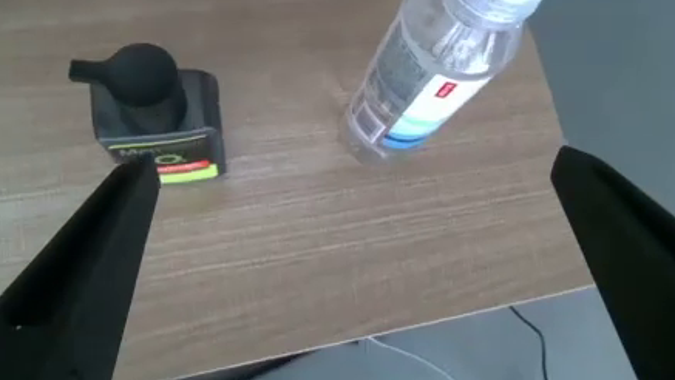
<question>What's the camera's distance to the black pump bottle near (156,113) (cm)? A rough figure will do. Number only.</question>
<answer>22</answer>
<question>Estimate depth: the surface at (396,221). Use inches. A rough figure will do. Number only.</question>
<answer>15</answer>
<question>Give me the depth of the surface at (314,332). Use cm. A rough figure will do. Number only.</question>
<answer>34</answer>
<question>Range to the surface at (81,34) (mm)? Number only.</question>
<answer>354</answer>
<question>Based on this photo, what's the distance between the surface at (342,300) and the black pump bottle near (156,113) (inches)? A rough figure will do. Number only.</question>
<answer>7</answer>
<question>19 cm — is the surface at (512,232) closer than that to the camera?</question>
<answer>No</answer>
